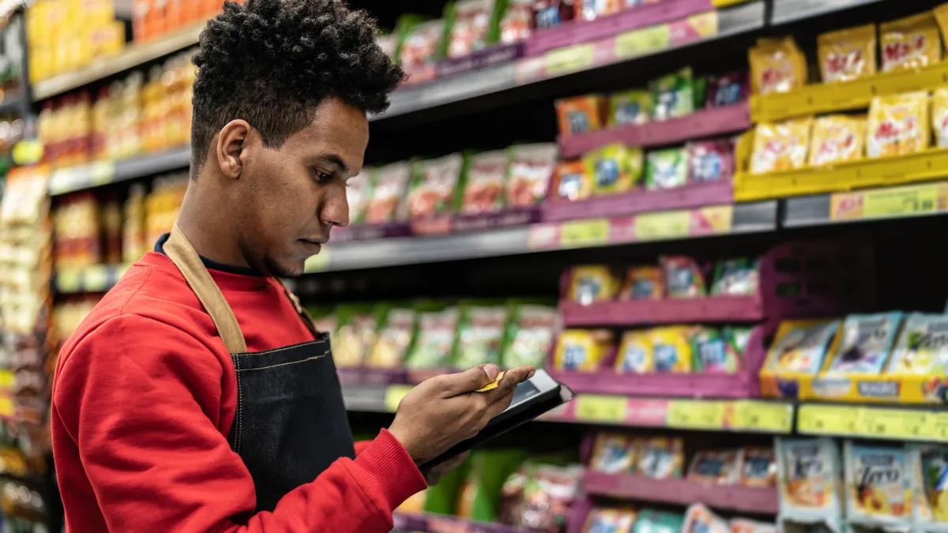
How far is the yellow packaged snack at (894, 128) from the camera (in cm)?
174.9
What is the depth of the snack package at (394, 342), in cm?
283.2
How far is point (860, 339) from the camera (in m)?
1.845
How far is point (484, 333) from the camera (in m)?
2.639
